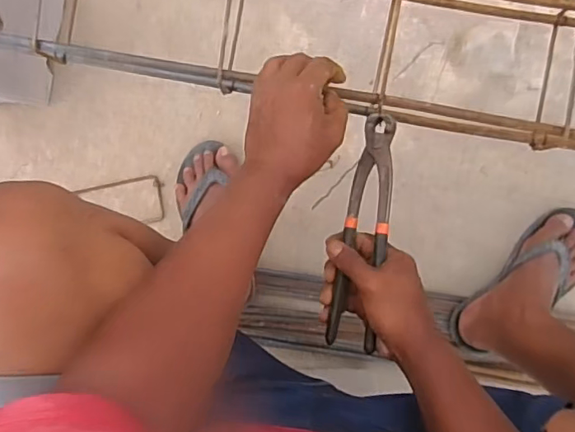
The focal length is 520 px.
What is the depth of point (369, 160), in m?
0.492
